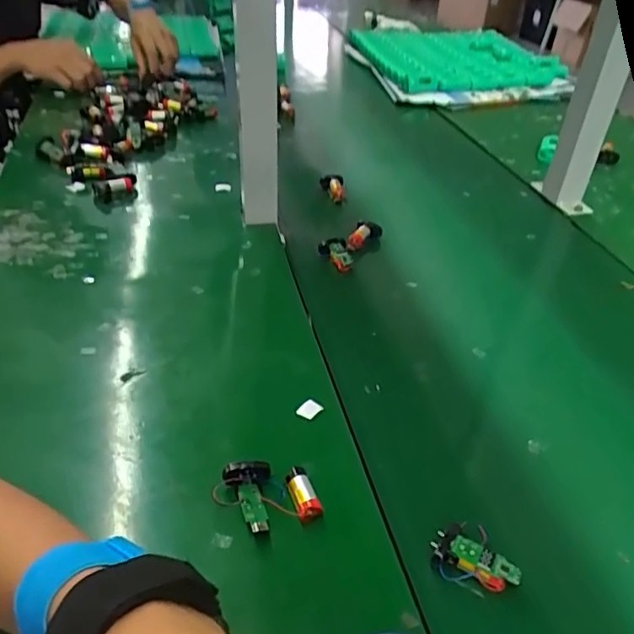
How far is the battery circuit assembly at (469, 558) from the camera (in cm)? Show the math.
Opposite edges: (441, 529), (498, 593)
Actual size ≈ 5.5 cm
Size in pixels = √((498 - 441)² + (593 - 529)²) = 86 px
Focal length ≈ 560 px
Depth = focal length · actual size / size in pixels = 560 · 5.5 / 86 = 35.8 cm
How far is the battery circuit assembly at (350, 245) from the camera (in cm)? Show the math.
Opposite edges: (377, 223), (335, 267)
Actual size ≈ 7.3 cm
Size in pixels = √((377 - 335)² + (267 - 223)²) = 61 px
Depth = focal length · actual size / size in pixels = 560 · 7.3 / 61 = 67.0 cm
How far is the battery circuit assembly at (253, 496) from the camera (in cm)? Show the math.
Opposite edges: (212, 497), (318, 497)
Actual size ≈ 7.2 cm
Size in pixels = 318 - 212 = 106 px
Depth = focal length · actual size / size in pixels = 560 · 7.2 / 106 = 38.0 cm
